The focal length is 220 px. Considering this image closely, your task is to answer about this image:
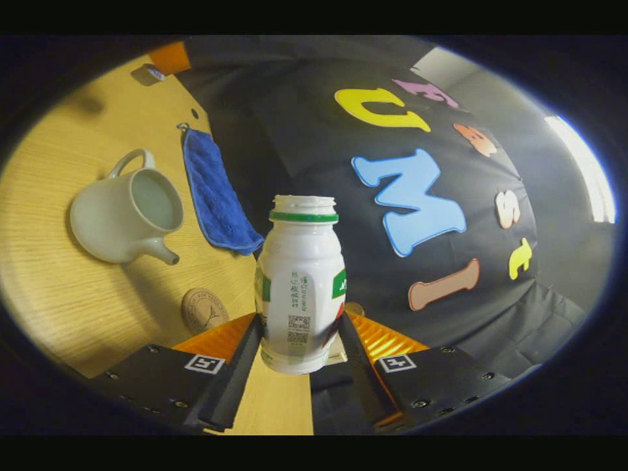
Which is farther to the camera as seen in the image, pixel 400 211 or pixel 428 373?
pixel 400 211

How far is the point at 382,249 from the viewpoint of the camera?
57.1 centimetres

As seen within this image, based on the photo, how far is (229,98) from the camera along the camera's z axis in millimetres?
591

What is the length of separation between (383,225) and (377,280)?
0.171 metres

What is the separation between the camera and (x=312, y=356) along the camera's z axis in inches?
4.86

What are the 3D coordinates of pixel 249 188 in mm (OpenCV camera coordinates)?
(-190, -166, 622)

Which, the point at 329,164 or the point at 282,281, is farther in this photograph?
the point at 329,164

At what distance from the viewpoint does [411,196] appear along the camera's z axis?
1.937 ft

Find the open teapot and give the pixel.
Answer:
(126,215)

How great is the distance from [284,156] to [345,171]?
193 mm

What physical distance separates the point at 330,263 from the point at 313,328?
46 millimetres

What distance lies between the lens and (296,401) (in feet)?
0.978

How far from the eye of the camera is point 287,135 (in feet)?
2.103

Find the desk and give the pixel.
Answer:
(65, 307)

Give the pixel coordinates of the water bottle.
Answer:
(300, 288)

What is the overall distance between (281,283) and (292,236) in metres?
0.028

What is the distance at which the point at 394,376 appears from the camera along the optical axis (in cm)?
6.2

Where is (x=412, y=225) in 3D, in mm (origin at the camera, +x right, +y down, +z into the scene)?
(285, -39, 577)

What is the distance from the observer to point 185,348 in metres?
0.079

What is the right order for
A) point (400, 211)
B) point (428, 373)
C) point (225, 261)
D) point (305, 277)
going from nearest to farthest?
point (428, 373), point (305, 277), point (225, 261), point (400, 211)
